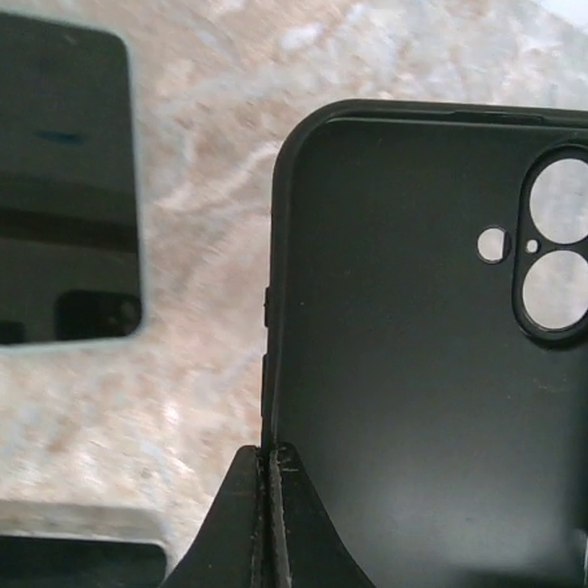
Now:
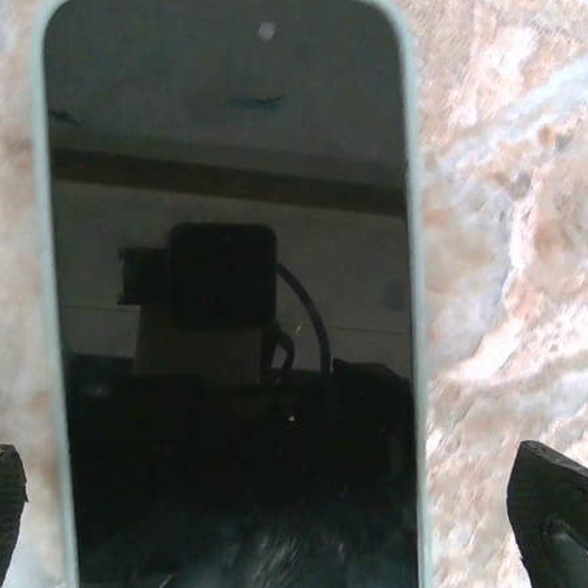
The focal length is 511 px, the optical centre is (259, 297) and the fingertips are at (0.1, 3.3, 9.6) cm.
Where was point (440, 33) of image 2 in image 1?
[149, 53]
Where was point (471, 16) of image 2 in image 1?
[164, 50]
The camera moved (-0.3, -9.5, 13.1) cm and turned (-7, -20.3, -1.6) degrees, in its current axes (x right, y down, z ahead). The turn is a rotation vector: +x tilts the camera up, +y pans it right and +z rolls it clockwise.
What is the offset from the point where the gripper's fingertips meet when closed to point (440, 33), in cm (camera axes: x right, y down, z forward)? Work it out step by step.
In image 1: (149, 53)
Lens distortion: small
With the camera's turn undone = (149, 53) rotated by (7, 20.3, 1.6) degrees = (339, -27)
Parallax in x = 339 - 440 = -101 px
Pixels from centre = 339 - 259 = 80 px
Depth = (focal length · move right - pixels from centre · move ahead) / parallax = (511 · (-0.3) - 80 · 13.1) / (-101) = (-153.3 - 1048) / (-101) = -1201.3 / (-101) = 11.9 cm
Right of the camera = (x - centre x) · depth / focal length = (440 - 259) · 11.9 / 511 = 4.2 cm
Down from the camera = (y - centre y) · depth / focal length = (33 - 297) · 11.9 / 511 = -6.1 cm
Offset = (right, down, depth) - fingertips = (4.2, -6.1, 11.9) - (0.1, 3.3, 9.6) = (4.1, -9.4, 2.3) cm
Between the fingers? no
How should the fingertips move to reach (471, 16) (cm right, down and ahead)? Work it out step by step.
In image 1: (164, 50)
Lens distortion: small
With the camera's turn undone = (164, 50) rotated by (7, 20.3, 1.6) degrees = (355, -33)
Parallax in x = 355 - 471 = -116 px
Pixels from centre = 355 - 259 = 96 px
Depth = (focal length · move right - pixels from centre · move ahead) / parallax = (511 · (-0.3) - 96 · 13.1) / (-116) = (-153.3 - 1257.6) / (-116) = -1410.9 / (-116) = 12.2 cm
Right of the camera = (x - centre x) · depth / focal length = (471 - 259) · 12.2 / 511 = 5.1 cm
Down from the camera = (y - centre y) · depth / focal length = (16 - 297) · 12.2 / 511 = -6.7 cm
Offset = (right, down, depth) - fingertips = (5.1, -6.7, 12.2) - (0.1, 3.3, 9.6) = (5.0, -10.0, 2.6) cm
Between the fingers? no
